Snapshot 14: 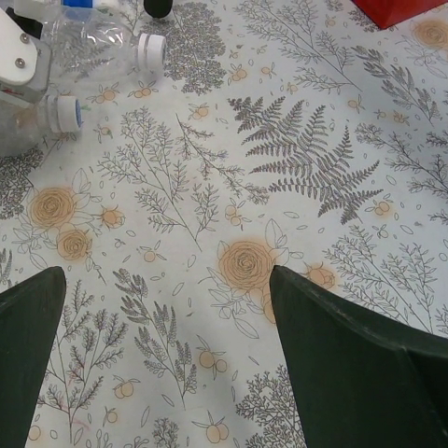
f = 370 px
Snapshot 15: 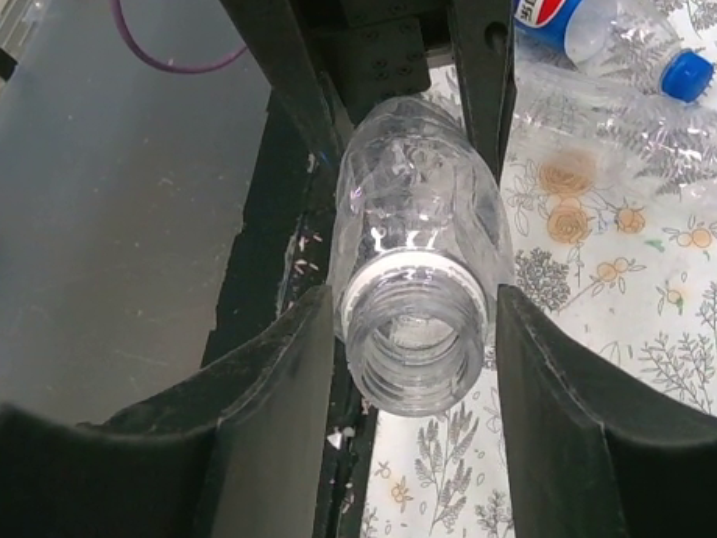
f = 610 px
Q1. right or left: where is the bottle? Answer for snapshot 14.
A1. left

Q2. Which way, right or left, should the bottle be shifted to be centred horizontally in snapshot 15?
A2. left

